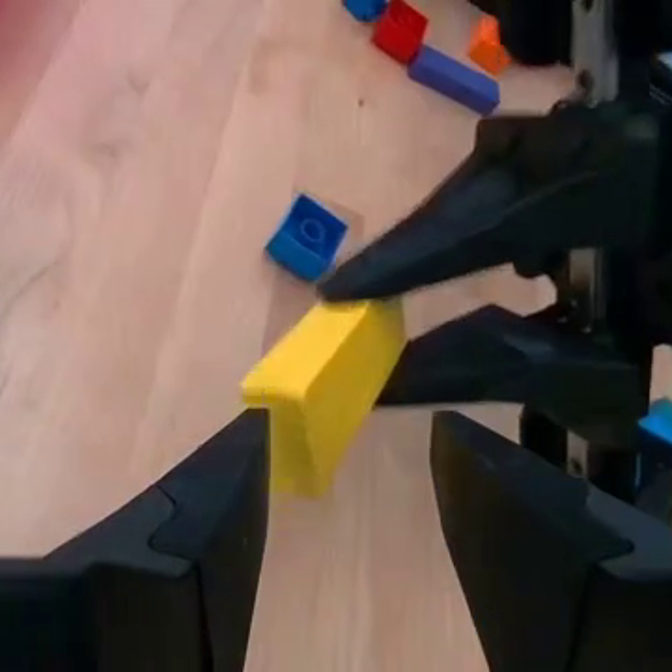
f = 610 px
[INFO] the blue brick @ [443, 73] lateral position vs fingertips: right: 0.095 m
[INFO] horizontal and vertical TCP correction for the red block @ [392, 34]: right: 0.057 m / up: 0.115 m
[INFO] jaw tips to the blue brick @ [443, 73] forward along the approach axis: 0.382 m
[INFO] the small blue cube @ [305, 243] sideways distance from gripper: left: 0.006 m
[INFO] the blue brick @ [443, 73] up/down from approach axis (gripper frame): up: 0.090 m
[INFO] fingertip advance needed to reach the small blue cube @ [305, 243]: 0.214 m
